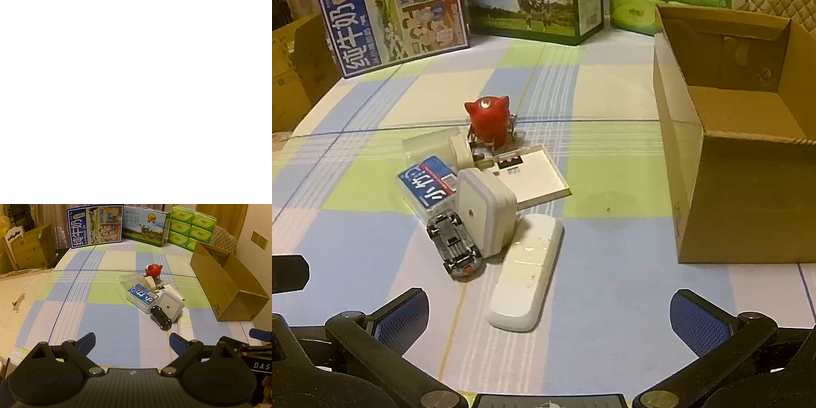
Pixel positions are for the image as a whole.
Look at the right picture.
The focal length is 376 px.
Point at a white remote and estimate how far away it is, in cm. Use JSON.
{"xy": [526, 275], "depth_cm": 29.4}
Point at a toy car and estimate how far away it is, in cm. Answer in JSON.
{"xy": [454, 245], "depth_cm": 31.8}
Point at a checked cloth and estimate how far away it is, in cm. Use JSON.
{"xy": [599, 257], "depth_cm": 32.0}
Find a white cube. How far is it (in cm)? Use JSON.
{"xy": [484, 213], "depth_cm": 30.2}
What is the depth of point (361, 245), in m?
0.351
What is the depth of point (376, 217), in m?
0.380
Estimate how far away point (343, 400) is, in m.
0.051
